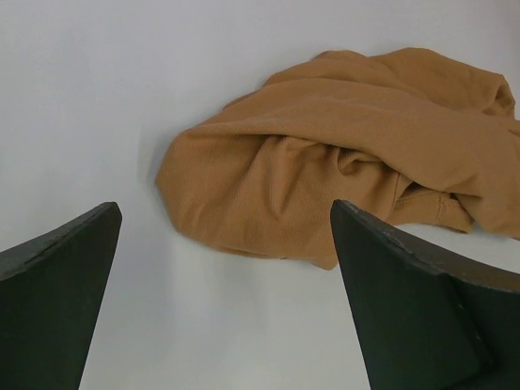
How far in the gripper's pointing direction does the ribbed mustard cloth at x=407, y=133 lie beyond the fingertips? 0.118 m
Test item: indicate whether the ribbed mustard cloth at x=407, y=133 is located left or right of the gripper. right
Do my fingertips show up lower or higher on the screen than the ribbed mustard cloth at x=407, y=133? lower
